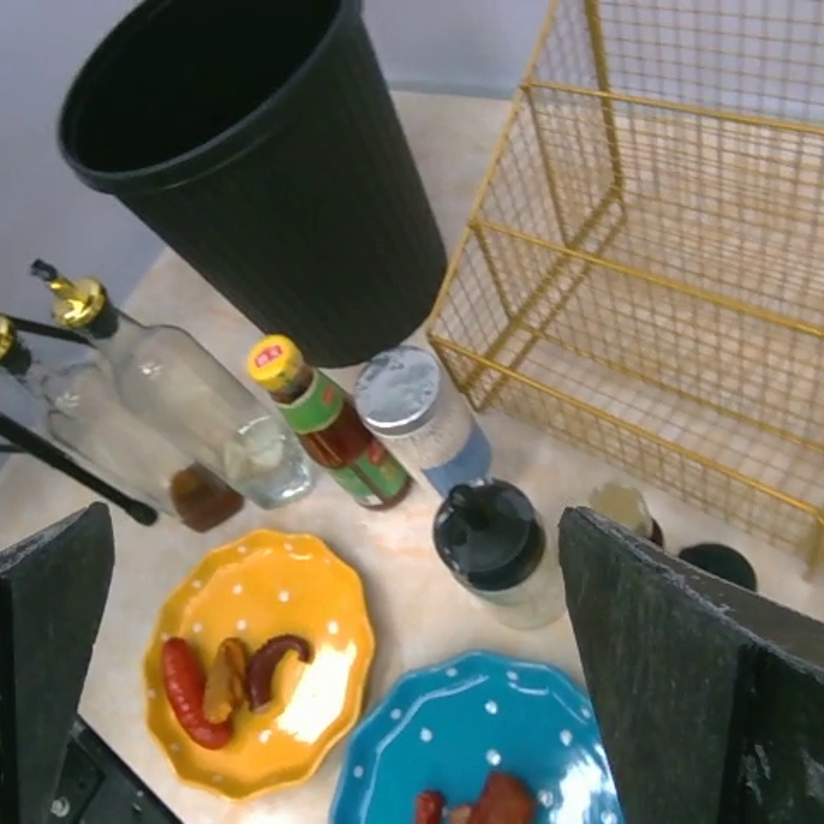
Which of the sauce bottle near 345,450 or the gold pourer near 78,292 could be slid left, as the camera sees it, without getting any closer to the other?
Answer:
The gold pourer
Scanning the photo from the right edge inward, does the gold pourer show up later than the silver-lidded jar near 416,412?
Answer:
Yes
